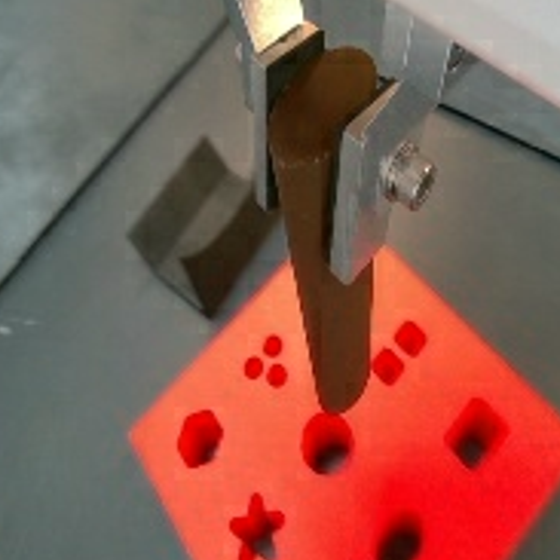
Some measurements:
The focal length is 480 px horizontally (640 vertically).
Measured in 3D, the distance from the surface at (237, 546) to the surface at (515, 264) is 29.8 cm.
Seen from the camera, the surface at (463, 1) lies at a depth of 6.9 cm.
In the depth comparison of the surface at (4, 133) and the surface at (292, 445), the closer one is the surface at (292, 445).
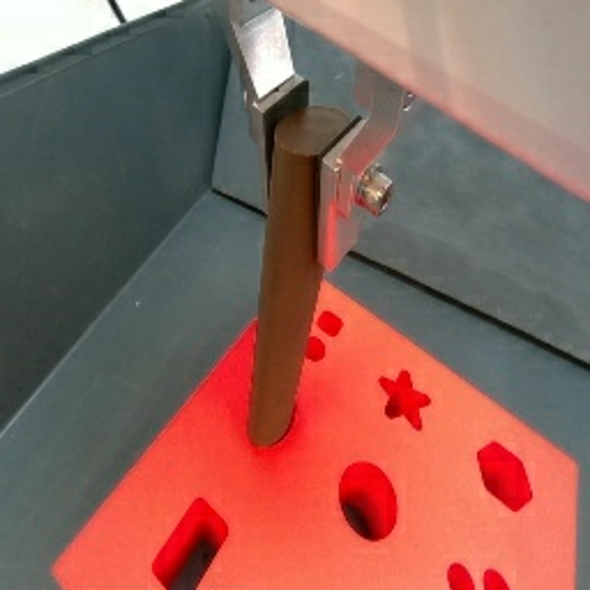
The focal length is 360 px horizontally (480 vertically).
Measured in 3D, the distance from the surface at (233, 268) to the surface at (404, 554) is 25.3 cm.
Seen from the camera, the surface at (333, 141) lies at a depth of 11.8 cm.
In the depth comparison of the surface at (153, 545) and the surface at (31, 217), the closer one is the surface at (153, 545).
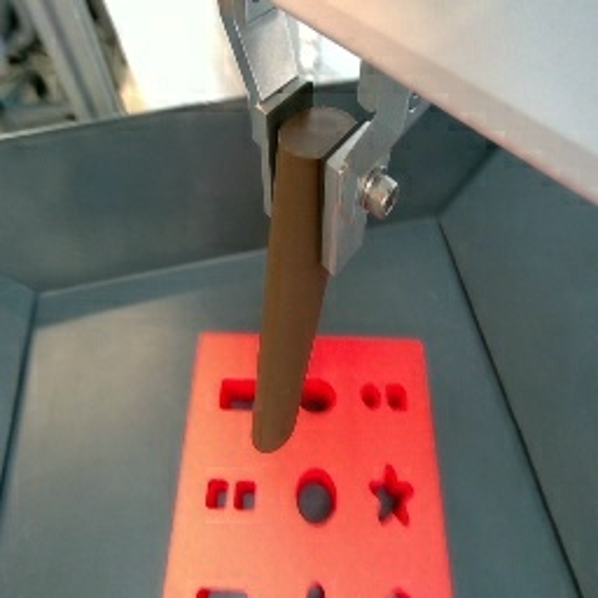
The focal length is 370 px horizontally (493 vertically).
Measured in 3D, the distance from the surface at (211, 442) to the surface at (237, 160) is 23.1 cm.
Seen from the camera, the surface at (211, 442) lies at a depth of 33.7 cm.
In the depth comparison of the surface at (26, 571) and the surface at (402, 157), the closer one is the surface at (26, 571).
